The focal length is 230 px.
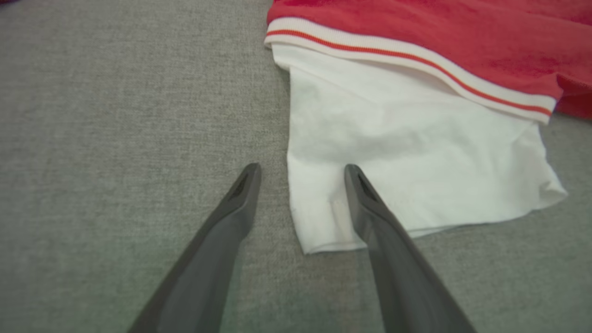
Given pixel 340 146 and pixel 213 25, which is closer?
pixel 340 146

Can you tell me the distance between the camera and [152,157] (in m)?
0.092

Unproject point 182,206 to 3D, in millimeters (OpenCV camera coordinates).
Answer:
(-44, 18, 87)

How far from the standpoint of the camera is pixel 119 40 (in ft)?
0.374

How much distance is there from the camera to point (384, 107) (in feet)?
0.363

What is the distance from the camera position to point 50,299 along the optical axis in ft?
0.229

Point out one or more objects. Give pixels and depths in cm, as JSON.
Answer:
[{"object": "white panel", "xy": [393, 162], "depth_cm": 10.3}]

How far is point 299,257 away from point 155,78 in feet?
0.345

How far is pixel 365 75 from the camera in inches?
4.79

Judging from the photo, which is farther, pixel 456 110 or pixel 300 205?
pixel 456 110

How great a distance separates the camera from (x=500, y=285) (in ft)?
0.312

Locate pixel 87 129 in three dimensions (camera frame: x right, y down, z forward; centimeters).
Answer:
(-8.8, -1.3, 9.2)

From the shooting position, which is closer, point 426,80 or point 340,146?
point 340,146

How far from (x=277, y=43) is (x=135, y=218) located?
0.107 meters

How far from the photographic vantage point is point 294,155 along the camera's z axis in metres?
0.097

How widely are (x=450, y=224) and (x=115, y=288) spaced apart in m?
0.130

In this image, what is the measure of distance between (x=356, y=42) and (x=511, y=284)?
0.459ft

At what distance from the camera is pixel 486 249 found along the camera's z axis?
10.0cm
